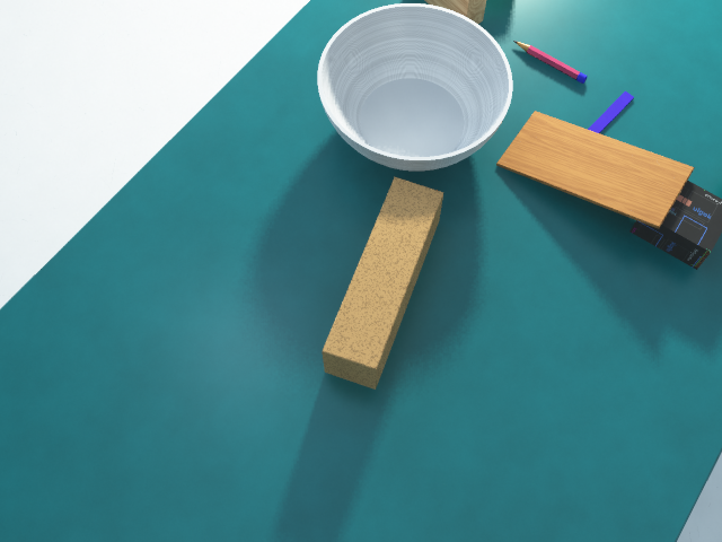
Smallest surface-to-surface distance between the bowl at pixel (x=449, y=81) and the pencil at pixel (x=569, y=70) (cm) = 8 cm
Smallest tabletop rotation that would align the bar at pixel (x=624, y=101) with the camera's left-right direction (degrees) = 47°
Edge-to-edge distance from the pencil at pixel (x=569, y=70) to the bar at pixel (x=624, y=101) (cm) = 4 cm
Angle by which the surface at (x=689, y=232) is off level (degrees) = 1°
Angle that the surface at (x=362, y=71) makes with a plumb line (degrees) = 37°
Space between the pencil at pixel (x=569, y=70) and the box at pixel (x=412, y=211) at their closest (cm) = 23 cm
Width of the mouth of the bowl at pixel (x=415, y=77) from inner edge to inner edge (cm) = 18 cm
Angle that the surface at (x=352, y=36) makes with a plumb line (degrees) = 15°
